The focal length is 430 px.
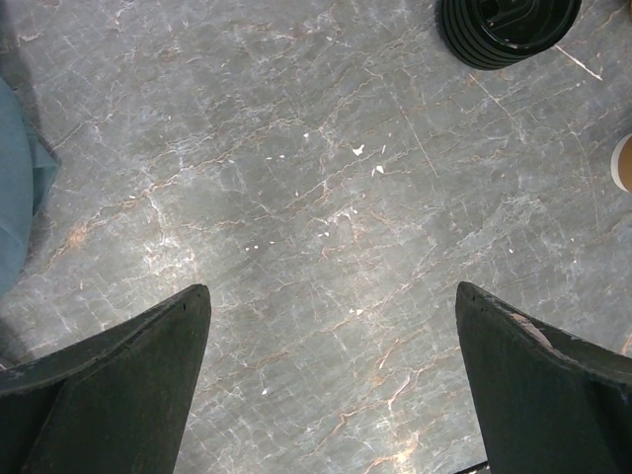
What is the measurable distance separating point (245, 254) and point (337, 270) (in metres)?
0.081

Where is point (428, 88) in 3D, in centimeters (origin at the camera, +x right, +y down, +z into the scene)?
(9.7, -12.9, 36.5)

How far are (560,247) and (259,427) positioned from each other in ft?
1.123

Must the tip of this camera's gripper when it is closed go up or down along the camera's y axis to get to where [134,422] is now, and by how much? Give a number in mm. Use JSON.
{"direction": "down", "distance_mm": 22}

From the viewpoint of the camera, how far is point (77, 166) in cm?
32.3

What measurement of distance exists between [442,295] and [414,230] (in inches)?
2.84

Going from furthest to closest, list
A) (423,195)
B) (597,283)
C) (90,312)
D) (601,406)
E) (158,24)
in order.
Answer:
(597,283)
(423,195)
(90,312)
(158,24)
(601,406)

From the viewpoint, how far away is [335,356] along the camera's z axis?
1.285ft

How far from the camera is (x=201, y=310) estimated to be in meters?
0.140

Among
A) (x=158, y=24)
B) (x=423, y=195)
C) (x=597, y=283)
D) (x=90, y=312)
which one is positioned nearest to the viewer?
(x=158, y=24)

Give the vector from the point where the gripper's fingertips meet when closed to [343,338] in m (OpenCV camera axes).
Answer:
(0.020, 0.073, 0.241)

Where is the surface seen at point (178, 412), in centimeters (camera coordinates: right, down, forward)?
(-3.8, 4.8, 11.9)

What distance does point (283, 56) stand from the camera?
0.338 m

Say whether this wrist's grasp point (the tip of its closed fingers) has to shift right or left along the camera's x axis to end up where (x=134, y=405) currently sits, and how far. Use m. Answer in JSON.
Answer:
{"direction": "left", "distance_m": 0.045}

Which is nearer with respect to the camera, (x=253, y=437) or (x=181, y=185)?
(x=181, y=185)

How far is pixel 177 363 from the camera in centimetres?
11.9

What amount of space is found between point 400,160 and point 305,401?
23.5 centimetres

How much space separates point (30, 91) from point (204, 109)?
0.389ft

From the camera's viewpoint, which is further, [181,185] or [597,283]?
[597,283]

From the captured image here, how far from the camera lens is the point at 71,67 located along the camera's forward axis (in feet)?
1.021

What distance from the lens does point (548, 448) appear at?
8.2 cm

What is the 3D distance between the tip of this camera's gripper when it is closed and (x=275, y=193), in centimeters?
21.6

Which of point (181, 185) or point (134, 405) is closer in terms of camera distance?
point (134, 405)

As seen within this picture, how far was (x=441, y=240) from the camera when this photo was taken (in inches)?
15.47

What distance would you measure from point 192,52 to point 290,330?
0.238m

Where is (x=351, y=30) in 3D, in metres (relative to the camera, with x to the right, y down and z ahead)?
(0.029, -0.168, 0.344)

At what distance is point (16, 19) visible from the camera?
30.0 centimetres
